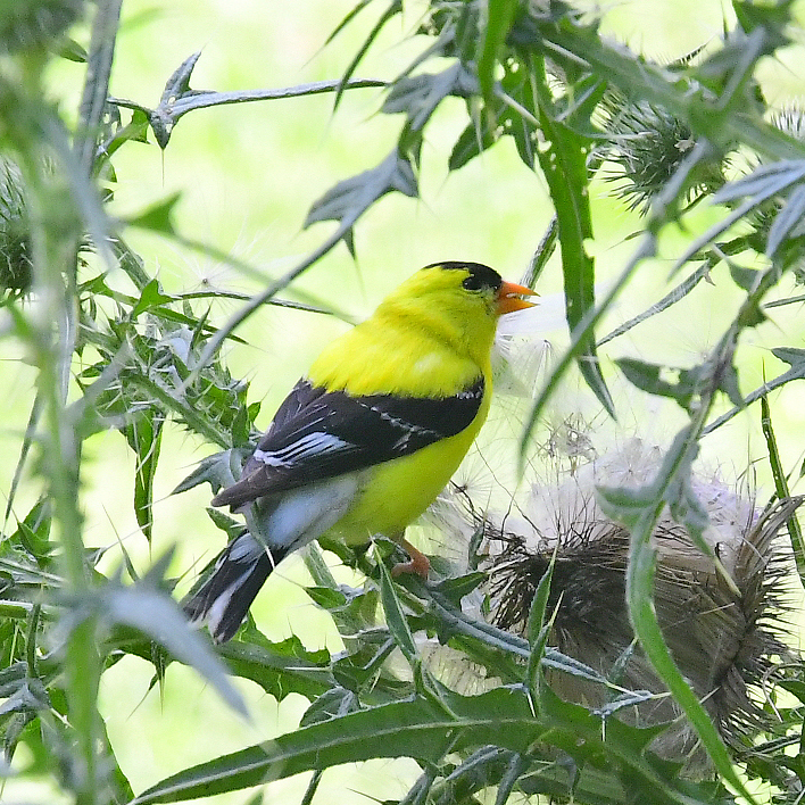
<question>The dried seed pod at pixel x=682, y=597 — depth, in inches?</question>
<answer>13.8 inches</answer>
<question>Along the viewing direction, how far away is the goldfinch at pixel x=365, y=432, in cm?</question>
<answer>43.2 centimeters</answer>
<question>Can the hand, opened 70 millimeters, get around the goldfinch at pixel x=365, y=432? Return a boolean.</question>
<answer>true</answer>
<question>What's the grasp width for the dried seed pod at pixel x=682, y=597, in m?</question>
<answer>0.058 meters</answer>
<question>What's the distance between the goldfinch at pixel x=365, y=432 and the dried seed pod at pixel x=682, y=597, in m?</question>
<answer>0.115 meters</answer>
